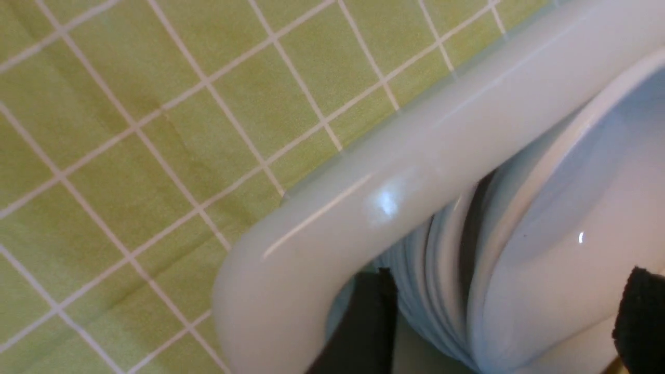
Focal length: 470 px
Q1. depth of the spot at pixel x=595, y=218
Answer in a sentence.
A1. From where the picture was taken, the spot at pixel x=595, y=218 is about 20.4 centimetres away.

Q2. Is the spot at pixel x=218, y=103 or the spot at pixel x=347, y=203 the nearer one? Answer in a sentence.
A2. Measured from the camera, the closer of the spot at pixel x=218, y=103 and the spot at pixel x=347, y=203 is the spot at pixel x=347, y=203.

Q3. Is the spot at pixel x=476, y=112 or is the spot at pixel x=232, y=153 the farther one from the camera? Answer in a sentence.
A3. In this photo, of the spot at pixel x=476, y=112 and the spot at pixel x=232, y=153, the more distant one is the spot at pixel x=232, y=153.

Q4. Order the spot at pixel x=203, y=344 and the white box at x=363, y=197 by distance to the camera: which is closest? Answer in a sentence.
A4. Of the spot at pixel x=203, y=344 and the white box at x=363, y=197, the one in front from the camera's view is the white box at x=363, y=197.

